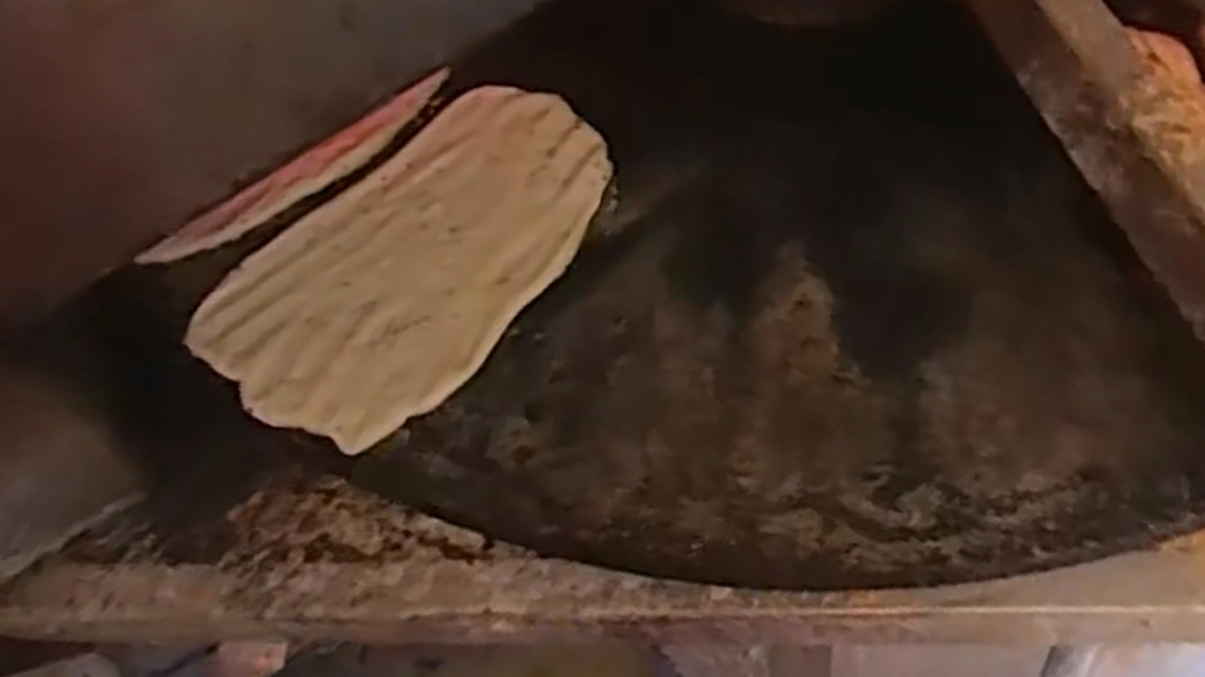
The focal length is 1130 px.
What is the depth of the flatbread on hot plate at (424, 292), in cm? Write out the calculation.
Edge pixels: (244, 410), (603, 137)
Actual size ≈ 26.2 cm
Size in the image = √((603 - 244)² + (410 - 137)²) = 451 px
Depth = focal length · actual size / size in the image = 1130 · 26.2 / 451 = 65.6 cm
